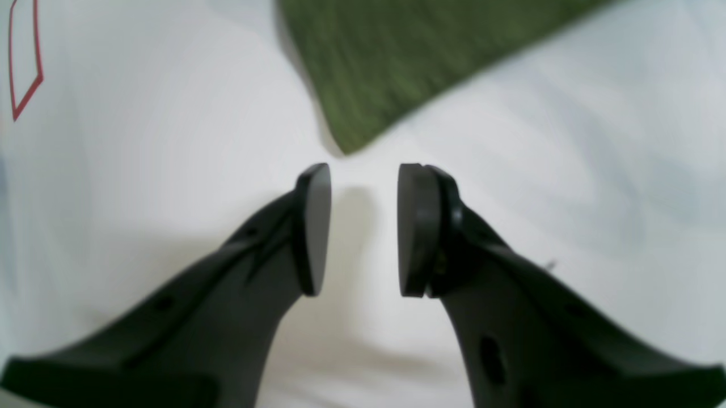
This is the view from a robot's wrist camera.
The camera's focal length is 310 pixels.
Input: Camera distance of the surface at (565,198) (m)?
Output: Approximately 0.114 m.
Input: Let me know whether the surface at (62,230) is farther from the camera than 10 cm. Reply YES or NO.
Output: YES
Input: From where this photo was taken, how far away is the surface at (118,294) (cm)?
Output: The surface at (118,294) sits about 25.8 cm away.
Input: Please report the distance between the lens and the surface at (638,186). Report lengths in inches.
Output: Maybe 4.1 in.
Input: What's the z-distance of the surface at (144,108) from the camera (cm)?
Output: 21.1 cm or so.
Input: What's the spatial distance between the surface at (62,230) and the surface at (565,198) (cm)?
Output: I get 39.9 cm.
